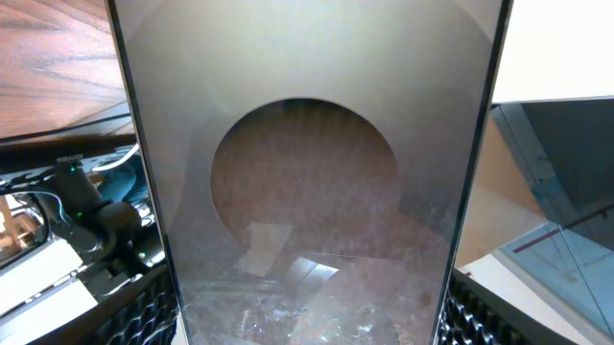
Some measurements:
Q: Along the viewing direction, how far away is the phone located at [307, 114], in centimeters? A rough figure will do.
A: 7 centimeters
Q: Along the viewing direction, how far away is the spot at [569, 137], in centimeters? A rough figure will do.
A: 84 centimeters
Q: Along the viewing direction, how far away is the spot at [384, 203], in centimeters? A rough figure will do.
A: 8 centimeters
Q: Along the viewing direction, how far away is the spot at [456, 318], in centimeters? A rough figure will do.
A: 8 centimeters
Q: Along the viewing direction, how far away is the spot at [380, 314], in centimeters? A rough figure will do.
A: 9 centimeters
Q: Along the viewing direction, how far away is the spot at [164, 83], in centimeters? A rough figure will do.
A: 7 centimeters
